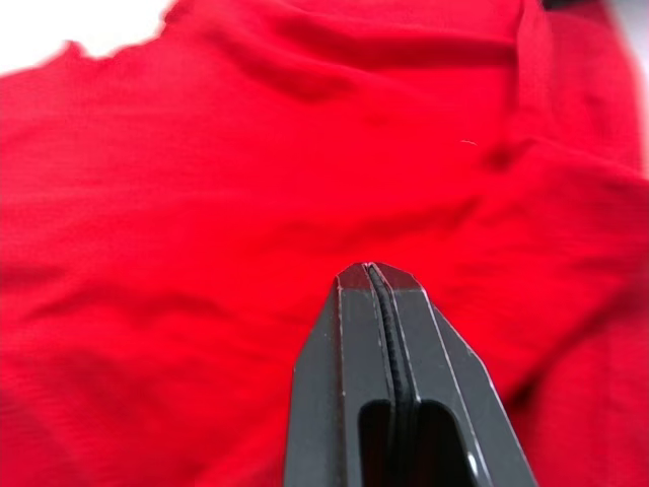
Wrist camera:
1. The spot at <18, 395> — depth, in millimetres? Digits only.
101
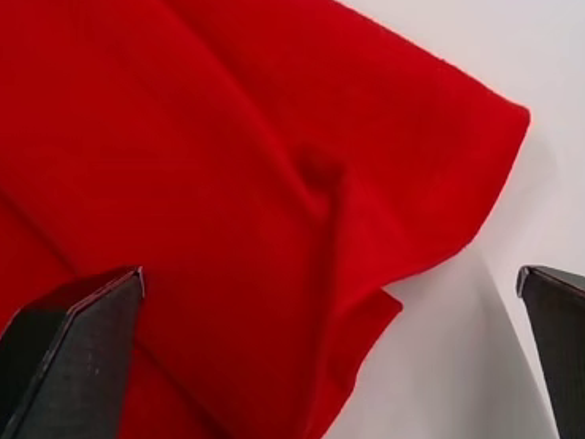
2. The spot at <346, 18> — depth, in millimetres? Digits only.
129
